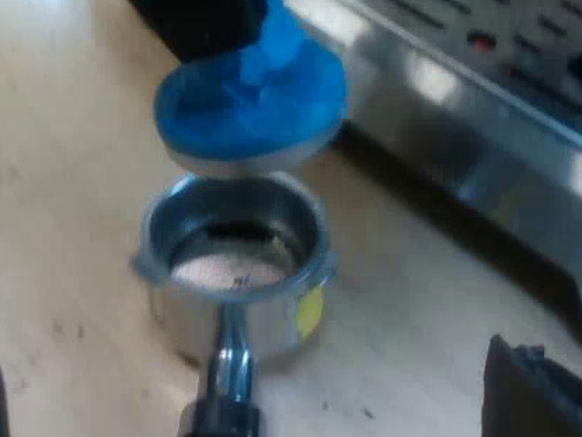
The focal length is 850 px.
From where this photo was taken, how far away is the espresso machine near (511, 105)?
a) 40.4 cm
b) 28.7 cm
c) 56.9 cm
Answer:
b
What distance separates the spot at pixel (410, 265) from the espresso machine near (511, 105)?
a) 6.5 cm
b) 1.4 cm
c) 3.1 cm
d) 0.7 cm
Answer:
a
If you stretched a string from the metal holder near (233, 252) straight to the spot at pixel (204, 86), how long would it be?
a) 6.1 cm
b) 14.6 cm
c) 9.4 cm
Answer:
c
Please tell me the depth of the metal holder near (233, 252) as seen from the camera.
a) 5.3 cm
b) 29.3 cm
c) 16.6 cm
d) 9.4 cm
Answer:
b
How much distance separates the camera from the spot at pixel (410, 265)?
a) 12.6 cm
b) 31.1 cm
c) 19.8 cm
Answer:
b
